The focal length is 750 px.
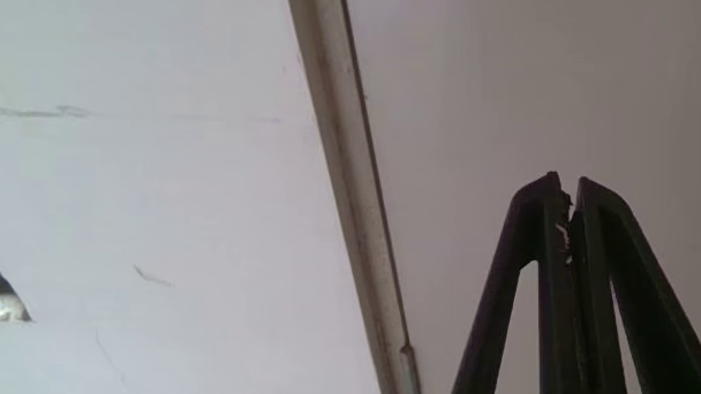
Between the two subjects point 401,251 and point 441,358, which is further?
point 441,358

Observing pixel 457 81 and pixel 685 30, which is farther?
pixel 457 81

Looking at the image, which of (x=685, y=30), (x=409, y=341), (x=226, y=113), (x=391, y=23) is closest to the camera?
(x=685, y=30)

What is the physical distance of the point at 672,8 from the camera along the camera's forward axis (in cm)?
53.8

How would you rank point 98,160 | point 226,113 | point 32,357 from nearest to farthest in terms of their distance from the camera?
point 226,113 < point 98,160 < point 32,357

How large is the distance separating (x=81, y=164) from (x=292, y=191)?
202mm

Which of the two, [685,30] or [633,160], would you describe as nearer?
[685,30]

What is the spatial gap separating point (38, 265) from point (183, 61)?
35.6cm

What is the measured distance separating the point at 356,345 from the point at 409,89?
0.324 meters

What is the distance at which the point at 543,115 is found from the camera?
629 mm

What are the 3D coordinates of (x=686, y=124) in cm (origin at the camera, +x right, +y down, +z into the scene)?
(28.1, -6.2, 59.3)

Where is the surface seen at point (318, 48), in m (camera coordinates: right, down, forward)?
(-0.021, -0.121, 0.639)

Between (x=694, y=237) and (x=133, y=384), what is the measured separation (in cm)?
70.7

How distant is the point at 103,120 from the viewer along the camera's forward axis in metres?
0.723

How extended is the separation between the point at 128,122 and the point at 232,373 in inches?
14.05

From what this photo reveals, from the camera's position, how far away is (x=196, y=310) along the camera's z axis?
87.4 cm

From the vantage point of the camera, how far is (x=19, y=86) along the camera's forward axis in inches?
28.56

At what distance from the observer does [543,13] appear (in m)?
0.570

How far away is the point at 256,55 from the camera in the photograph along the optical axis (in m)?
0.634

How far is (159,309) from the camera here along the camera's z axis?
34.92 inches

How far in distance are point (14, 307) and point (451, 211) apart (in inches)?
21.76

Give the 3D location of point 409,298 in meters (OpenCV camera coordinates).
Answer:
(0.068, 0.111, 0.821)

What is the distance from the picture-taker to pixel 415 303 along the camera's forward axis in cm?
82.4
